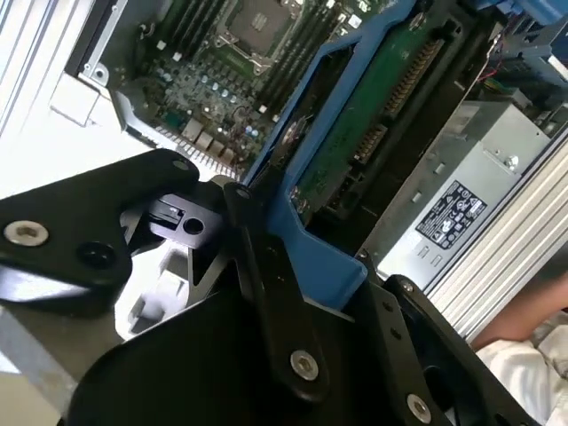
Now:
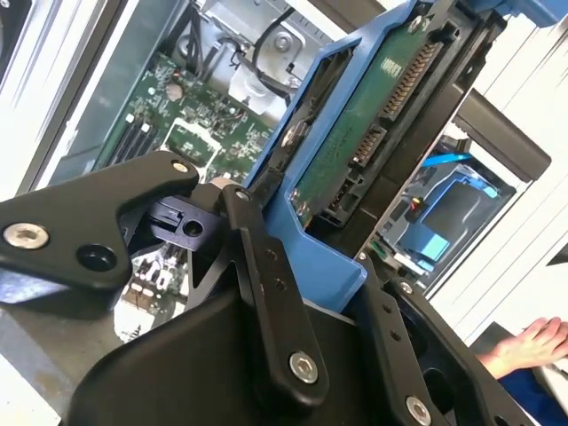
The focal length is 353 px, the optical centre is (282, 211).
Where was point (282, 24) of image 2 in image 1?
out of view
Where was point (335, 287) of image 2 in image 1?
moved
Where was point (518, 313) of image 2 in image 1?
out of view
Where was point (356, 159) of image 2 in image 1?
moved
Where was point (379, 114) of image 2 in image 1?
moved
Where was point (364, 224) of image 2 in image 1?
moved
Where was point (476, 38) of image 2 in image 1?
moved
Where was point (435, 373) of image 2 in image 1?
on the gripper
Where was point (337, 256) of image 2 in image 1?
moved
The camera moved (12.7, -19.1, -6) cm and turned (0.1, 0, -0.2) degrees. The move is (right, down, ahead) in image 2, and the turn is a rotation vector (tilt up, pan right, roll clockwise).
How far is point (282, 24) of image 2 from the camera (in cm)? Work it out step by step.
Match in image 1: out of view, so can't triangulate
Depth by eye ≈ 35.6 cm
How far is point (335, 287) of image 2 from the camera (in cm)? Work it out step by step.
Match in image 1: it moved, so can't triangulate
Depth by eye ≈ 11.4 cm
